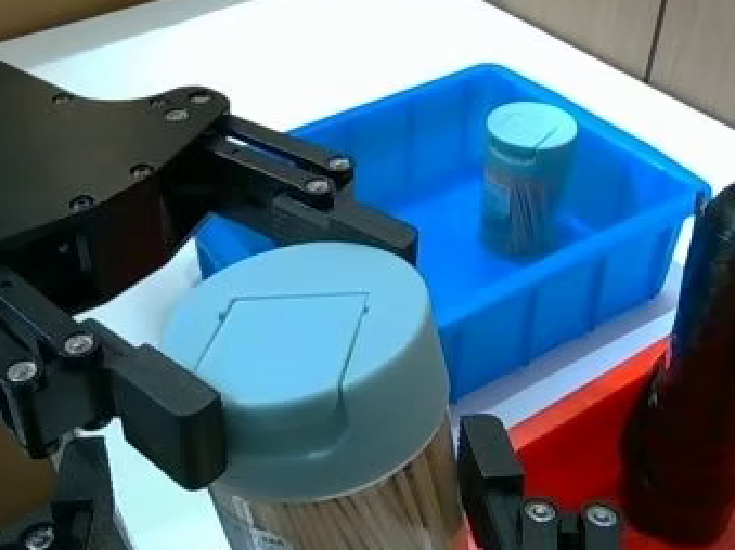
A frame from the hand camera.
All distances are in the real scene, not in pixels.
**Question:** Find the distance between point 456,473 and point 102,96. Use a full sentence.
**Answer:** distance from point 456,473 to point 102,96 is roughly 56.8 cm

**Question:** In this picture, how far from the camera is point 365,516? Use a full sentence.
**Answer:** The distance from the camera to point 365,516 is 14.6 cm.

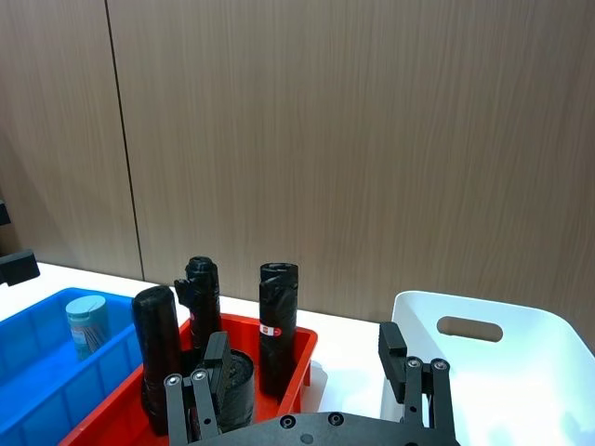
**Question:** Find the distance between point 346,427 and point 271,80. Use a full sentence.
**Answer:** distance from point 346,427 to point 271,80 is roughly 52.2 cm

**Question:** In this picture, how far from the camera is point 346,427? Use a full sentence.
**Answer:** The distance from the camera to point 346,427 is 10.4 cm.

